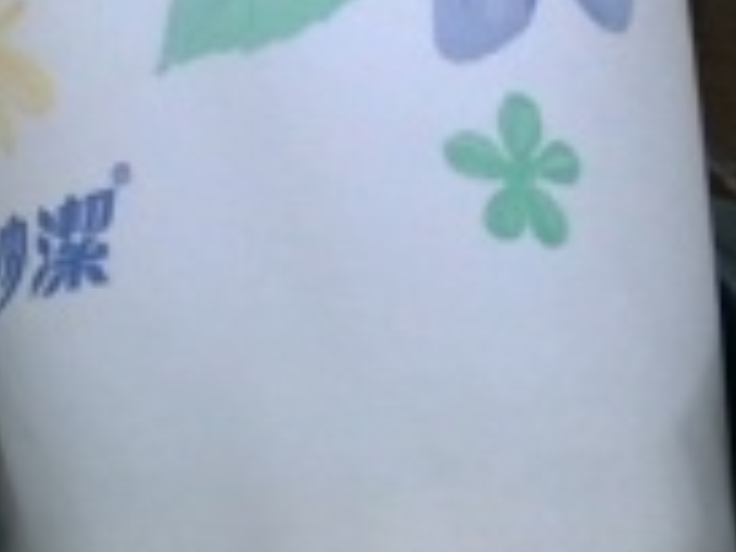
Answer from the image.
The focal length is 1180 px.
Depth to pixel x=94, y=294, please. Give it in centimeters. The distance between the camera and pixel x=94, y=294 comes out to 6.5 cm.
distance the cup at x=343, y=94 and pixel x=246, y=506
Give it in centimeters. distance from the cup at x=343, y=94 to pixel x=246, y=506 is roughly 2.3 cm
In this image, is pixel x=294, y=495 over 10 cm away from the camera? no
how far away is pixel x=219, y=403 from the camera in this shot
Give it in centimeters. The camera is separated from pixel x=219, y=403 by 6.3 cm.
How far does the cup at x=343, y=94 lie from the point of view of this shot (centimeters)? The distance between the lens and the cup at x=343, y=94 is 6.3 cm.
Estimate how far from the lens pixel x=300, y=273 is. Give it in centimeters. From the look of it, pixel x=300, y=273 is 6.3 cm from the camera.
